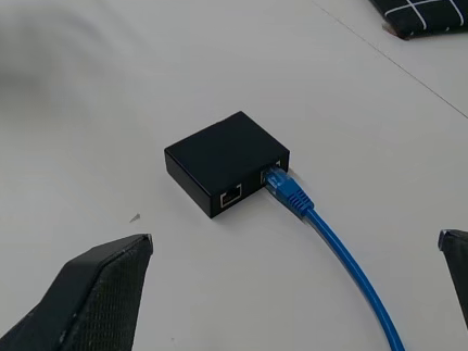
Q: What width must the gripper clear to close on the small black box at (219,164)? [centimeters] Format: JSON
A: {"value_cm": 5.6}
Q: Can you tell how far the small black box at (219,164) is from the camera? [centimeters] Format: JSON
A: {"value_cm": 22.5}
